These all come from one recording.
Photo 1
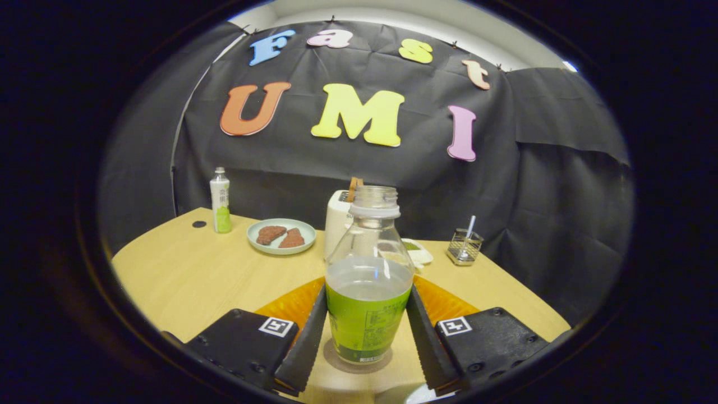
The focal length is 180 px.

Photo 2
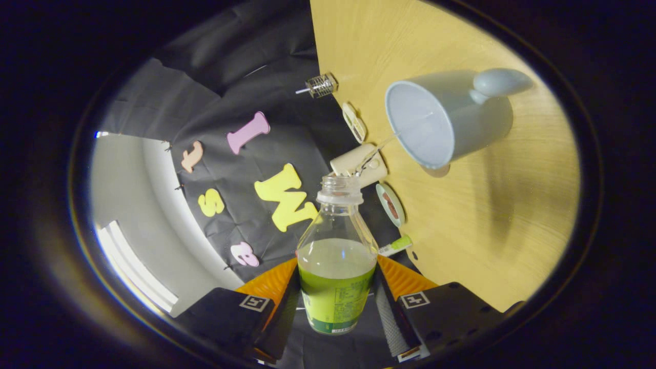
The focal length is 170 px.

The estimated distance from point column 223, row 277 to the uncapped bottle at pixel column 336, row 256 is 152.6 cm.
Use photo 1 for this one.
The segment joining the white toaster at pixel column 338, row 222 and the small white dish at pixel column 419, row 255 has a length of 27.0 cm.
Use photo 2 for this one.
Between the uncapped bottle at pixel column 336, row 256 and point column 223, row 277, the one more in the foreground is the uncapped bottle at pixel column 336, row 256.
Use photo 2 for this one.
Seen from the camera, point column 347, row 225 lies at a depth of 10.3 cm.
